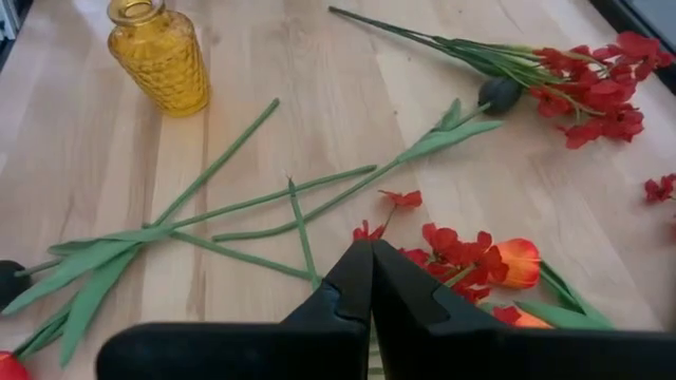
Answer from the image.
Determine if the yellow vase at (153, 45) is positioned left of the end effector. Yes.
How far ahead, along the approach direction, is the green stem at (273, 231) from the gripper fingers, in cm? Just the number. 15.6
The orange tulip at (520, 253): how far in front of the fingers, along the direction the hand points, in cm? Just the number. 11.5
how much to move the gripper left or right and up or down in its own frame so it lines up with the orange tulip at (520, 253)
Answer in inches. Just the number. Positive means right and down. (4.6, 2.8)
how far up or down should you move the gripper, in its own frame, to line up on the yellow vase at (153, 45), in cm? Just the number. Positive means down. -7.0
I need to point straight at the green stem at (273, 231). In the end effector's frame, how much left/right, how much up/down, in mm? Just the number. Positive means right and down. (-66, 74)
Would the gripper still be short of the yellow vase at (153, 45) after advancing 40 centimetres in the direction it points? No.
